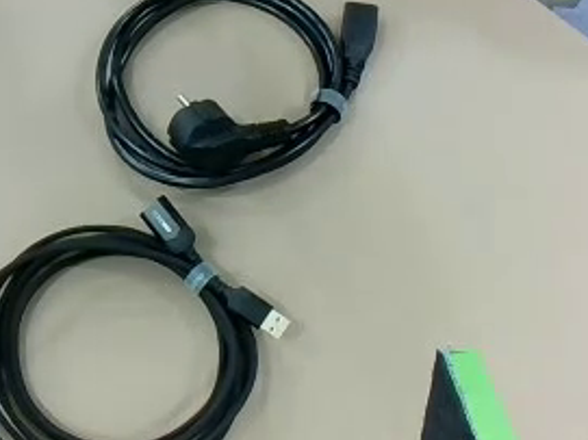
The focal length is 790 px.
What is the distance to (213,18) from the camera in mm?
504

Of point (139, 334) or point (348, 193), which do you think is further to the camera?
point (348, 193)

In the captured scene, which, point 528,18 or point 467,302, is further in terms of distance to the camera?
point 528,18

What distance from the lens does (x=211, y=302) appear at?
42.0 cm

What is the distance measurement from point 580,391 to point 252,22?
308 millimetres

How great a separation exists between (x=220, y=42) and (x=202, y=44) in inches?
0.45

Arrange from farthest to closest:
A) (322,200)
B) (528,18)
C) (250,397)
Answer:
(528,18) > (322,200) > (250,397)

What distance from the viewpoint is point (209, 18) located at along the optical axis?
1.652ft

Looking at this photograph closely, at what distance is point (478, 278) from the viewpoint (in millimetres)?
450

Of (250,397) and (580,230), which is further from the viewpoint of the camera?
(580,230)

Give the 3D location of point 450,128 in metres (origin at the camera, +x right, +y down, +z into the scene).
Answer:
(0.098, -0.056, 0.484)

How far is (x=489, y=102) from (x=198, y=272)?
0.713 ft

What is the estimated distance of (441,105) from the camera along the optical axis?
49.0 cm

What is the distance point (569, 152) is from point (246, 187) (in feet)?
0.680

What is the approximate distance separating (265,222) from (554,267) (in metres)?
0.175

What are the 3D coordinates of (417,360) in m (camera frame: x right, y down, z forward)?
(0.070, 0.078, 0.431)

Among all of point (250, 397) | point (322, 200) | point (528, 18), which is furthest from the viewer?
point (528, 18)

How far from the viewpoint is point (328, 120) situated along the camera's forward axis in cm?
46.3

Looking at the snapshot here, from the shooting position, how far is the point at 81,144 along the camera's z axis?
1.528 feet

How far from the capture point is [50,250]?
0.427 m

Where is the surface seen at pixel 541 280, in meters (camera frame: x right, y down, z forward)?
(0.147, 0.037, 0.452)

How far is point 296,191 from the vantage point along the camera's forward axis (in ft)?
1.519

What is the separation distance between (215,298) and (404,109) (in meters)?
0.170
